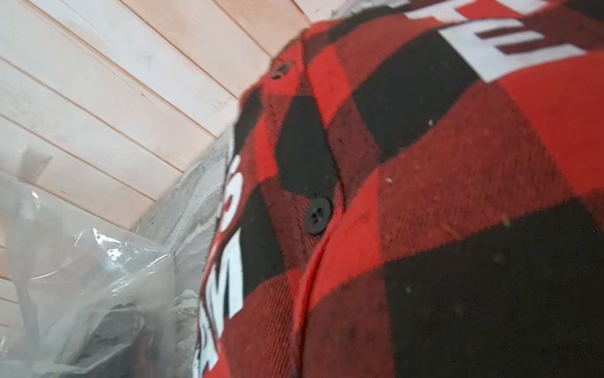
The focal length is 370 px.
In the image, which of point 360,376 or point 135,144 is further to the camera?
point 135,144

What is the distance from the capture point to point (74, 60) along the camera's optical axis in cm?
45.1

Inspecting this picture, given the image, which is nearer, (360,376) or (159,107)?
(360,376)

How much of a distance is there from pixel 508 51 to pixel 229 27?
39.9 centimetres

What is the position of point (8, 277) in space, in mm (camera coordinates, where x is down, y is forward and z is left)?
(134, 662, 477)

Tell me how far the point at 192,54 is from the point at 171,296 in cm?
25.9

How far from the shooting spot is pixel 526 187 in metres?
0.062

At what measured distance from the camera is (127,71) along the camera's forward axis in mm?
463

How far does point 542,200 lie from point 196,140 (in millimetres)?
509

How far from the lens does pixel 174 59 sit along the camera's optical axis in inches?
17.92

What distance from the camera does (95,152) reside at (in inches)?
21.01

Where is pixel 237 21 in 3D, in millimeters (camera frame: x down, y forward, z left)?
(-181, 428, 72)

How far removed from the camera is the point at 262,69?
18.32 inches

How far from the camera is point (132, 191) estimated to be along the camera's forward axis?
1.896 feet

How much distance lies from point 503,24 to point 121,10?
16.97 inches

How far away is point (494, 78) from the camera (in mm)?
80

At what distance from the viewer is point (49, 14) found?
418 mm

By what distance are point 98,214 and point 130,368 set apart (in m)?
0.360

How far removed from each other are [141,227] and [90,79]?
20.3 cm

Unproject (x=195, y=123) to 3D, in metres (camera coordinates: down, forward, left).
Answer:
(-0.083, 0.511, 0.140)
